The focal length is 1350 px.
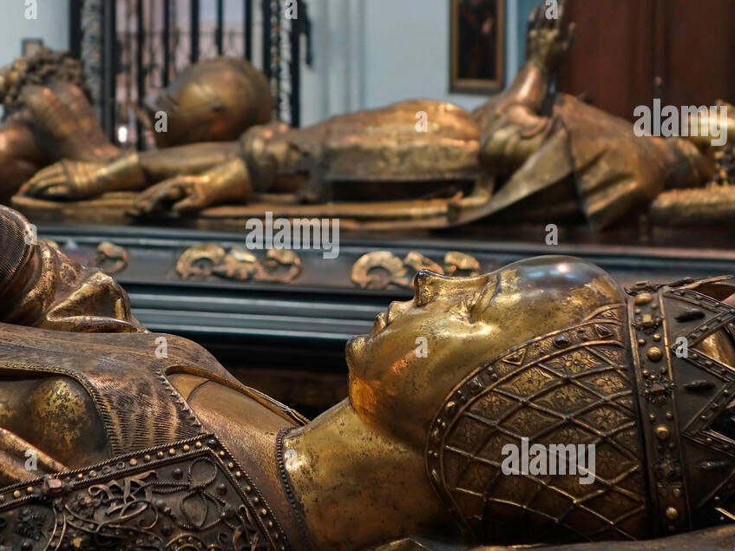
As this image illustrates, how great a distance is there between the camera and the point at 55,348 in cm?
186

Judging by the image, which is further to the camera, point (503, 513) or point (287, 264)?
point (287, 264)

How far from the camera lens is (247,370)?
4021mm

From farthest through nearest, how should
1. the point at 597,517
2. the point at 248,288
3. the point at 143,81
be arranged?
the point at 143,81 > the point at 248,288 > the point at 597,517

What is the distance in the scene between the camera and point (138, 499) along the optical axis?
164cm

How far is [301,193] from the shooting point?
16.3ft

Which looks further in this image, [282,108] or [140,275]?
[282,108]

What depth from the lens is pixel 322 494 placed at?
1.76m

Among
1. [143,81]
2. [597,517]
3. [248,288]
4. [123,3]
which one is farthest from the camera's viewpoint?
[123,3]

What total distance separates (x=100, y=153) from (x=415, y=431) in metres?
3.82

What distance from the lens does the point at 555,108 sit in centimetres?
491

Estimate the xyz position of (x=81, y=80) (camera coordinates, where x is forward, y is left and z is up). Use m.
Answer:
(5.56, 1.19, 0.81)

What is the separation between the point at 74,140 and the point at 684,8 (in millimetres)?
5766

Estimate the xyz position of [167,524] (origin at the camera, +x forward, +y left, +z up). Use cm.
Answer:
(165, 24, -31)

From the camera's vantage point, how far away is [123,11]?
1180 centimetres

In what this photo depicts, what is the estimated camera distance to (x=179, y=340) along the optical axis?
2.00 m

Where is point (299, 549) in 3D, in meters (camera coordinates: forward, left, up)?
(1.75, 0.09, -0.36)

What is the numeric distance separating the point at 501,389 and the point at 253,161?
3.41 meters

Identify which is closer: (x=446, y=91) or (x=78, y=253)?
(x=78, y=253)

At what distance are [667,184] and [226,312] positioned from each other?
1646 mm

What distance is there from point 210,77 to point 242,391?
3546 mm

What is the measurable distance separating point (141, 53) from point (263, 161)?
12.8 ft

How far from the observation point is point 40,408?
174 centimetres
